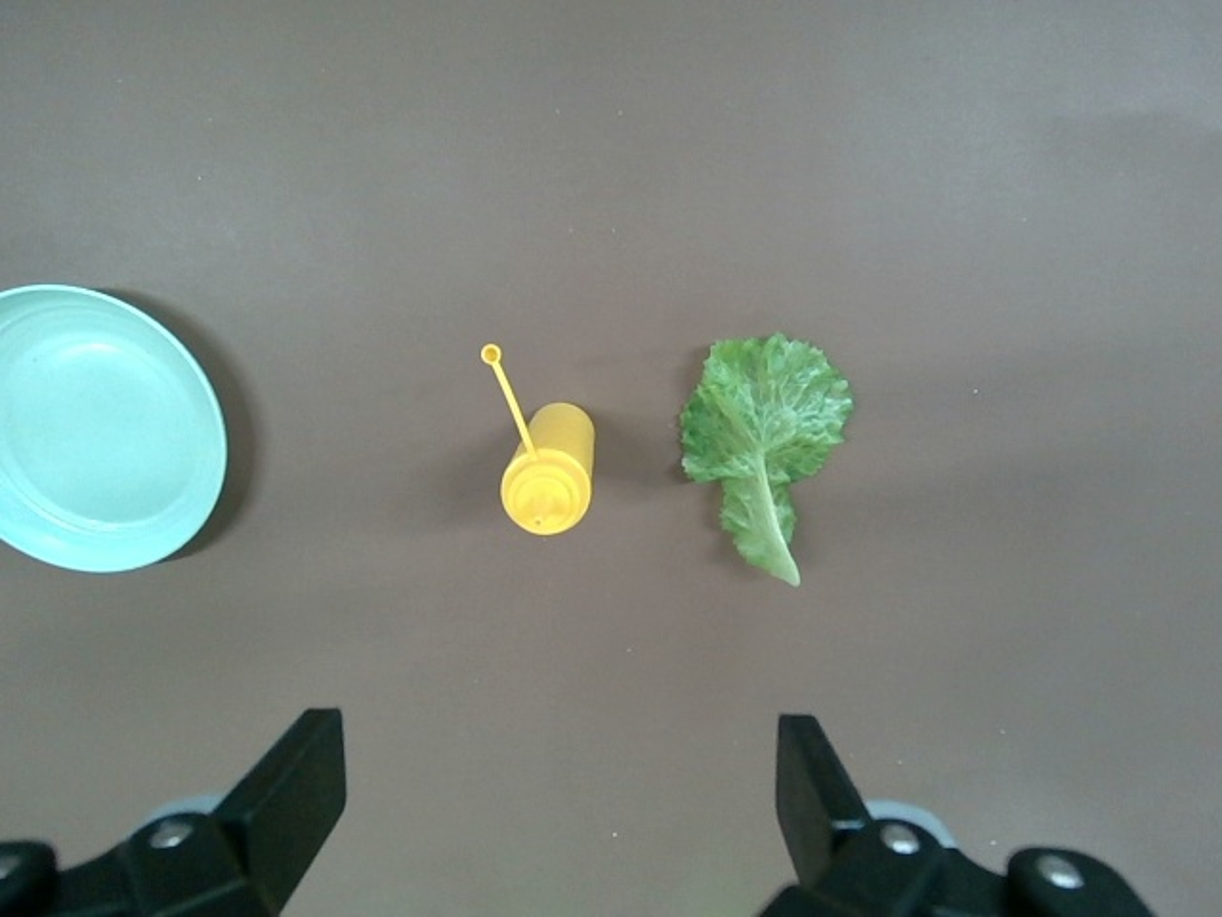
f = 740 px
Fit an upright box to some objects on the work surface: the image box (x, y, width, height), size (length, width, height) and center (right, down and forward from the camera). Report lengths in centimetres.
1. yellow bubble wand bottle: [481, 344, 113, 191], [9.5, 4.7, 15.5], [-4.2, -2.5, 44.4] cm
2. green lettuce leaf: [680, 334, 172, 252], [15.1, 10.6, 3.9], [10.0, -0.7, 50.9] cm

